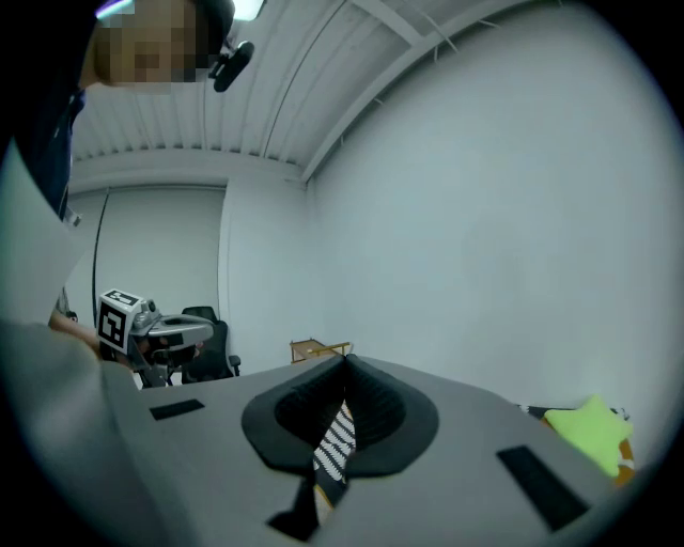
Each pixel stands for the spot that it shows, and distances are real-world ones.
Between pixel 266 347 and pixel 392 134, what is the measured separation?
2.518 meters

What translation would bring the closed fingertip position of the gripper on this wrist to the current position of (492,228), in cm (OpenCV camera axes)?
(67.2, -26.0, 45.3)

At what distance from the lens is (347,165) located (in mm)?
1622

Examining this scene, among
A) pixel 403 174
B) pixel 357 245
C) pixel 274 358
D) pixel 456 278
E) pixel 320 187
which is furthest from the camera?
pixel 320 187

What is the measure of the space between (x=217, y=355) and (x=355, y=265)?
1588 millimetres

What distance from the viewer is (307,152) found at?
2198mm

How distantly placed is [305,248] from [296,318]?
38.75 inches

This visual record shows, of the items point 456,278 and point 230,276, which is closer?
point 456,278

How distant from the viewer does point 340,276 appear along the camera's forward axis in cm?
160.1

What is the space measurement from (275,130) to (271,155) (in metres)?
0.529

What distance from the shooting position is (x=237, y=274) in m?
1.718

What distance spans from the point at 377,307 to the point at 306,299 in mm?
1197

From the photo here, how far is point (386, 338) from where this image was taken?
41.67 inches

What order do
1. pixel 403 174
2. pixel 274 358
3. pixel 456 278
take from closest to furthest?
1. pixel 456 278
2. pixel 403 174
3. pixel 274 358

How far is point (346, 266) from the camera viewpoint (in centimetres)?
151.3

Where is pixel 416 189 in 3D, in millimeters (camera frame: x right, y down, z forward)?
(460, -542, 914)

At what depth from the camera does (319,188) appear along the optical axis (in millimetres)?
2256

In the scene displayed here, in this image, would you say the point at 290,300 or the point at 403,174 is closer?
the point at 403,174

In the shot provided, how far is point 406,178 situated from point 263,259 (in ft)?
5.907

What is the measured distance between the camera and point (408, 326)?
3.011 feet

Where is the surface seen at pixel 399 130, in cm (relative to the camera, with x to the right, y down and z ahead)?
(44.1, -115.9, 100.9)

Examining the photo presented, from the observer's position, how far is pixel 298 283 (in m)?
2.080

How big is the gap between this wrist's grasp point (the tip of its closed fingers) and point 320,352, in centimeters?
126.6

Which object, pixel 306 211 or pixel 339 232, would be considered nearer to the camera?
pixel 339 232

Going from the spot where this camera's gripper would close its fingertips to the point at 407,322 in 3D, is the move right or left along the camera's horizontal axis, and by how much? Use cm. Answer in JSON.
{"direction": "right", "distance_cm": 39.3}

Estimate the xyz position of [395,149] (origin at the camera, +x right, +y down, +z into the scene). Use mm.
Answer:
(404, -986, 1048)

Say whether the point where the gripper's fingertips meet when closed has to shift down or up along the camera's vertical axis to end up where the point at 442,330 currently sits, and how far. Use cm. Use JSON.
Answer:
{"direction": "down", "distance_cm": 24.2}
